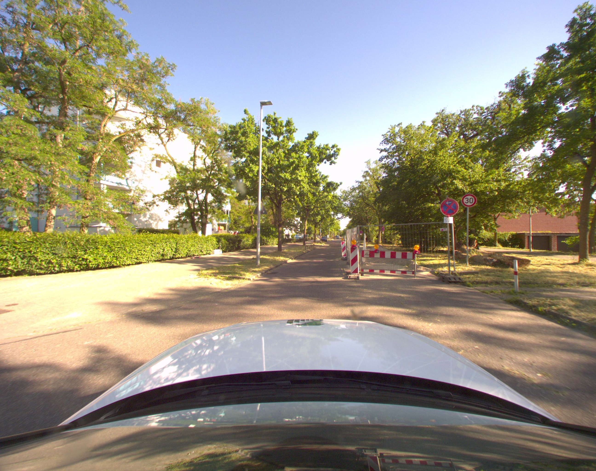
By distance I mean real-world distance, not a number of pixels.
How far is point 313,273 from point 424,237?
15.7 metres

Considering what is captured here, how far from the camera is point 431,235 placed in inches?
785

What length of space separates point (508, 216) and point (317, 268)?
3096cm

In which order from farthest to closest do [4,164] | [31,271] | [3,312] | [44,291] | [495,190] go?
[495,190] > [4,164] > [31,271] > [44,291] > [3,312]

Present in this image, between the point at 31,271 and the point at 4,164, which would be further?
the point at 4,164

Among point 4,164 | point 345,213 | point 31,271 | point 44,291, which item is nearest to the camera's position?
point 44,291

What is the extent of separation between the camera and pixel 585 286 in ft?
21.7

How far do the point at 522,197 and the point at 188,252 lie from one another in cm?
2079

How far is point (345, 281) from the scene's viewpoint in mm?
7732

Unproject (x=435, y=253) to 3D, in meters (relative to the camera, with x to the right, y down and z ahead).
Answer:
(10.87, 1.57, 18.22)

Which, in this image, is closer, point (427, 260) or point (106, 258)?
point (106, 258)

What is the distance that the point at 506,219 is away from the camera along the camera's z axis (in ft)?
109

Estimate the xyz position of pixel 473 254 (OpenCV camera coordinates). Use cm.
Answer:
(878, 103, 1146)

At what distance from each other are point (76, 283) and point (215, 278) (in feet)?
13.9

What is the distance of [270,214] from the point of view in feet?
131

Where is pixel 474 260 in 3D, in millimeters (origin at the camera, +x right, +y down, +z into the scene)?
(8484, 1294, 10986)

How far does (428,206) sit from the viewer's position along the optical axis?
45.6ft

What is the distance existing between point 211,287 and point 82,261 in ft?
20.0

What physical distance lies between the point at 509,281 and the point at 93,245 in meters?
15.2

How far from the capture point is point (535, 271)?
28.1ft

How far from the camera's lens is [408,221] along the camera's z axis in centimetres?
2115

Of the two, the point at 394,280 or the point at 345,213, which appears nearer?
the point at 394,280

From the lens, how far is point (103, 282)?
7551 mm
